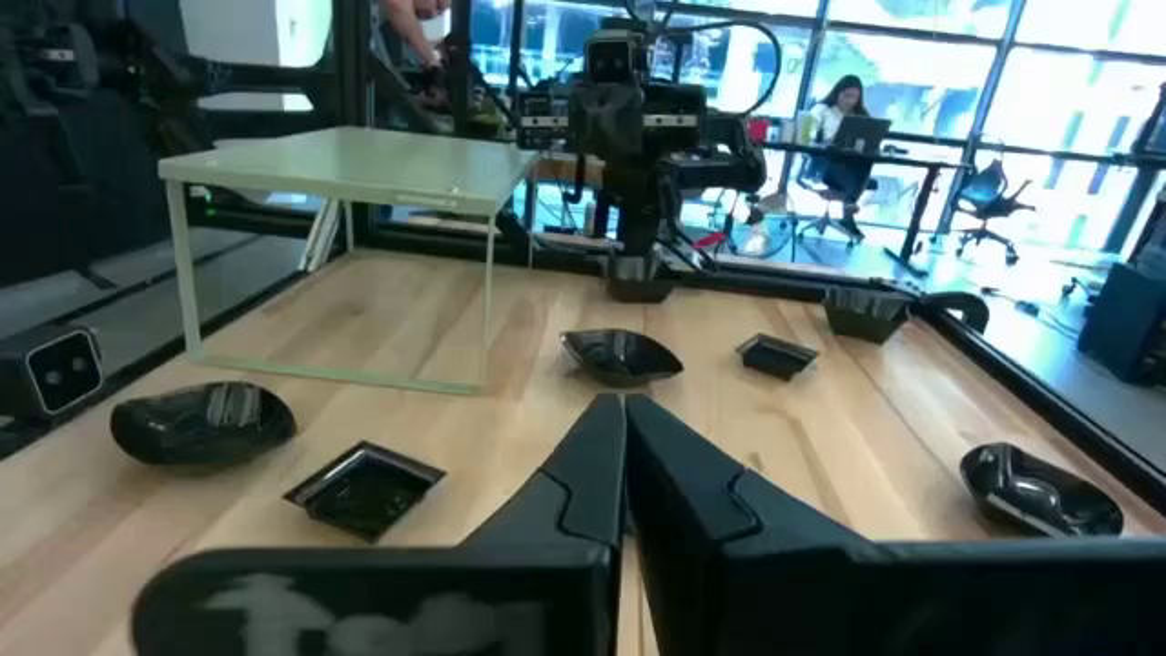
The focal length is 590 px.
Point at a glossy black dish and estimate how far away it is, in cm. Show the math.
Position in the image: (622, 356)
Endpoints: (574, 358), (676, 358)
Span in pixels = 676 - 574 = 102 px
Actual span ≈ 8.7 cm
Distance = focal length * actual span / span in pixels = 590 * 8.7 / 102 = 50.3 cm
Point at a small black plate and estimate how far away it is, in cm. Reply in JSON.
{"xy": [357, 494], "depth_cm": 32.2}
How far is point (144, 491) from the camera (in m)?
0.321
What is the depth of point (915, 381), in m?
0.560
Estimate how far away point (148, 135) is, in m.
0.726
